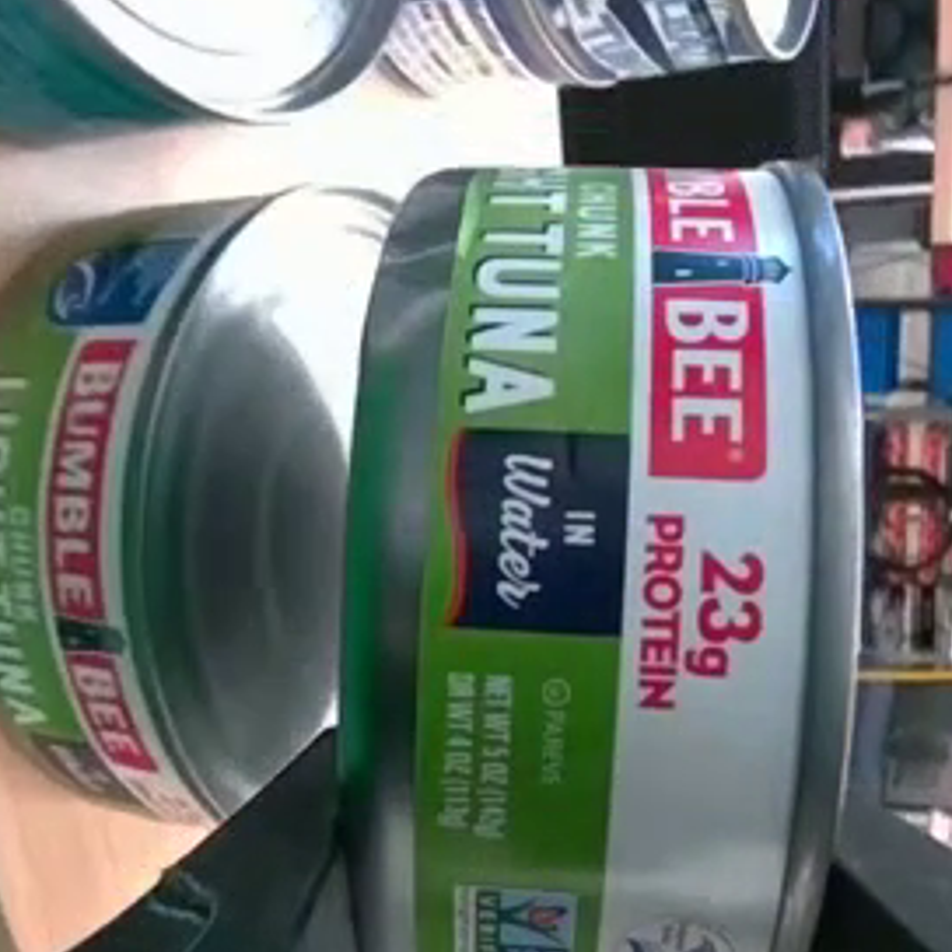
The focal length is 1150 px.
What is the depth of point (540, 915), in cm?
8.2
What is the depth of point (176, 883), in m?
0.07
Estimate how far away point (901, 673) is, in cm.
388.7
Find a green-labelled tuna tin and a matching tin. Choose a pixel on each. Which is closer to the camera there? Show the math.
Green-labelled tuna tin: pixel (603, 498), depth ~ 7.6 cm
Matching tin: pixel (127, 498), depth ~ 11.3 cm
Depths: 7.6 < 11.3
Closer: green-labelled tuna tin
